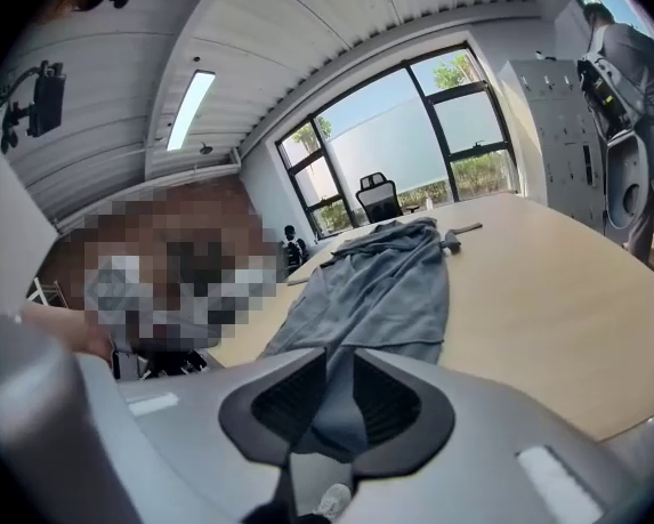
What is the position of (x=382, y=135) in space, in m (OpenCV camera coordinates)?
(0.773, -1.841, 2.084)

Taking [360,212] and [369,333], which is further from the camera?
[360,212]

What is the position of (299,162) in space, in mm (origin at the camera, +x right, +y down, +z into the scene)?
(-528, -1835, 2938)

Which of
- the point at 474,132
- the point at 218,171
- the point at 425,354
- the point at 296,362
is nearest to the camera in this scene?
the point at 296,362

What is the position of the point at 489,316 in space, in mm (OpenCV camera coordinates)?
(216, 74, 168)

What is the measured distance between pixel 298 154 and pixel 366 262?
3.194 metres

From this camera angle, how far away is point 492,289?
0.660 ft

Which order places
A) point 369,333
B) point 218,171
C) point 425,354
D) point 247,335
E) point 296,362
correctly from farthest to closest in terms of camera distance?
point 218,171 → point 247,335 → point 369,333 → point 425,354 → point 296,362

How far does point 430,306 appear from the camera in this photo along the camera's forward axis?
222 mm

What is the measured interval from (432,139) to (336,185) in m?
1.617

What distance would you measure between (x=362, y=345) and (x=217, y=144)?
12.403 feet

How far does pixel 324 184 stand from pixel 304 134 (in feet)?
3.256

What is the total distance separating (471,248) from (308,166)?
317.5 centimetres

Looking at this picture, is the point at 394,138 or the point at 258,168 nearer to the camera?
the point at 394,138

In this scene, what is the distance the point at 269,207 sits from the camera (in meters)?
3.427

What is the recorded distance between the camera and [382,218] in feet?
6.717

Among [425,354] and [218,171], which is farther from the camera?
[218,171]

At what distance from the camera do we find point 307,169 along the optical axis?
9.712ft

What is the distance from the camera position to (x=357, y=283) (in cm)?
37.8

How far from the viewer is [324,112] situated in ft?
7.560

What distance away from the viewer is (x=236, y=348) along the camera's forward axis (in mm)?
371

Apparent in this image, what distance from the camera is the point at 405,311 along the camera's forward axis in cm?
22.9

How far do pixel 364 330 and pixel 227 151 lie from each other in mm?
4114
